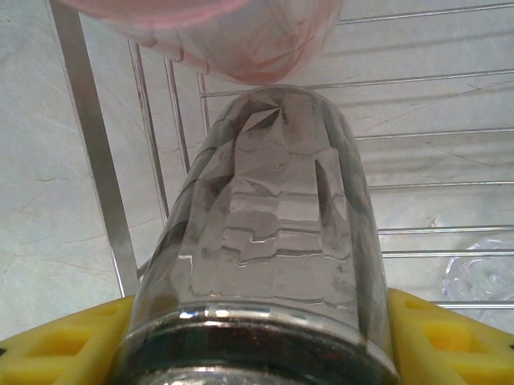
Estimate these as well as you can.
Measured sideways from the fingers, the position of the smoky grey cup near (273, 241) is 4mm right.
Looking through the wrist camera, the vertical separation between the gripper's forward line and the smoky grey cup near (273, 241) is 31mm up.
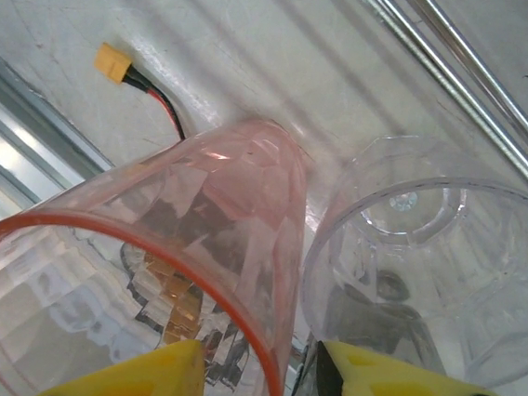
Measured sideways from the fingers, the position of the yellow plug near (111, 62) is 77mm left.
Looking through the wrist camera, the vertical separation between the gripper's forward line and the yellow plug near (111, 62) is 63mm up.
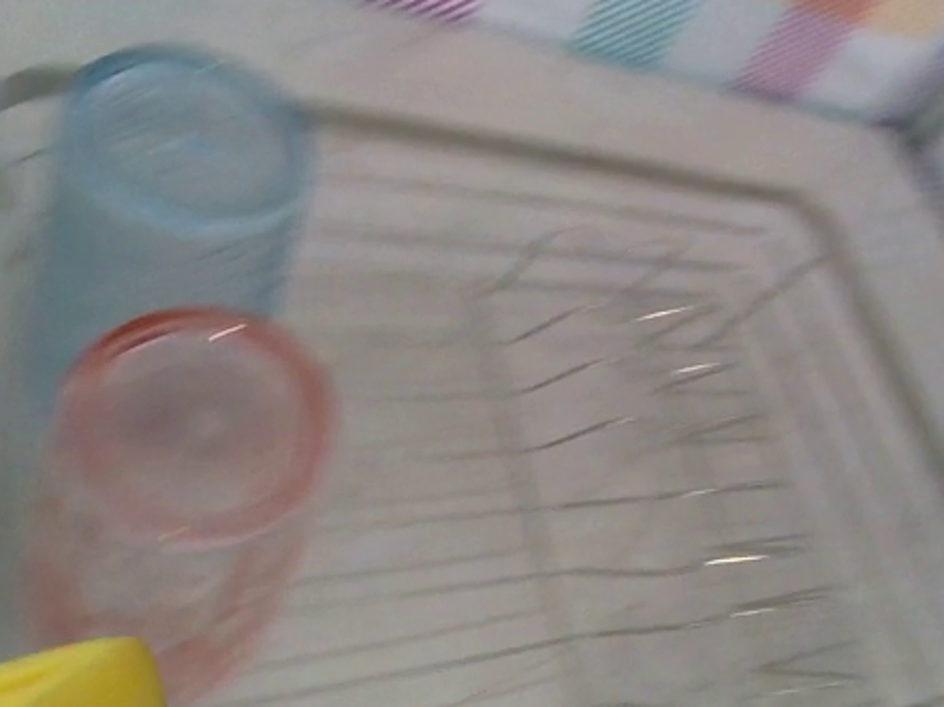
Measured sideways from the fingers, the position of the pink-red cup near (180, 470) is 88mm left.
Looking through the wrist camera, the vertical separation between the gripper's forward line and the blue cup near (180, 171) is 21mm up.
